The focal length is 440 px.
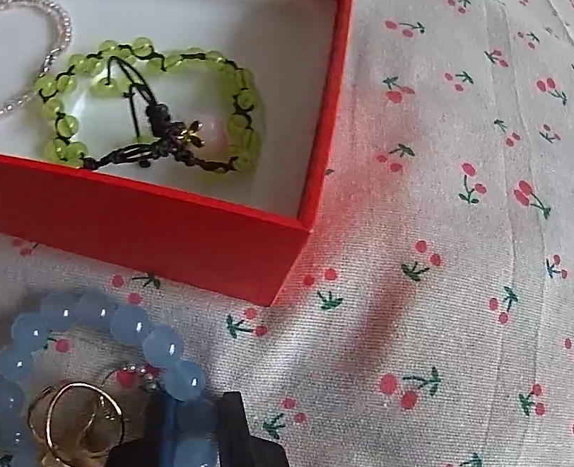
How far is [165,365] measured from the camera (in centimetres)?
11.4

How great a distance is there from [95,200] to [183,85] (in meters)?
0.047

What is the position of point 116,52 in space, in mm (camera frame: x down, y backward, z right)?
(-54, -111, -46)

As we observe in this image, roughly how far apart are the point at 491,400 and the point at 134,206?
4.62 inches

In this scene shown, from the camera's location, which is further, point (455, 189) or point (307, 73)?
point (455, 189)

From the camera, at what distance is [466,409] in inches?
4.64

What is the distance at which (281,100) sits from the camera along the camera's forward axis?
4.37 inches

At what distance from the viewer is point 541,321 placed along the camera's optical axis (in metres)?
0.133

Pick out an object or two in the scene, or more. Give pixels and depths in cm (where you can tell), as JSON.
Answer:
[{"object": "gold ring", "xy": [73, 426]}, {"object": "red box", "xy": [85, 214], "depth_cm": 9.2}, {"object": "green bead bracelet", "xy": [155, 100]}, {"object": "pale blue bead bracelet", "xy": [85, 320]}]

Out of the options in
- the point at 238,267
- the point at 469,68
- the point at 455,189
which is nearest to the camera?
the point at 238,267

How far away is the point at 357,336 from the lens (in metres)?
0.125

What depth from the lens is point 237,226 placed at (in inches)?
3.22

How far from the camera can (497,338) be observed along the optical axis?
12.8cm

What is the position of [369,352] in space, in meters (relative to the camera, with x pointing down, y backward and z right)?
(0.034, -0.123, 0.025)

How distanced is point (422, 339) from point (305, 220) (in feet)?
0.224

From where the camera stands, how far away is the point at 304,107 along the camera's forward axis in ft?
0.360

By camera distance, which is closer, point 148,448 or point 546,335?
point 148,448

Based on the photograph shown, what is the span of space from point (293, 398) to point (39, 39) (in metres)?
0.137
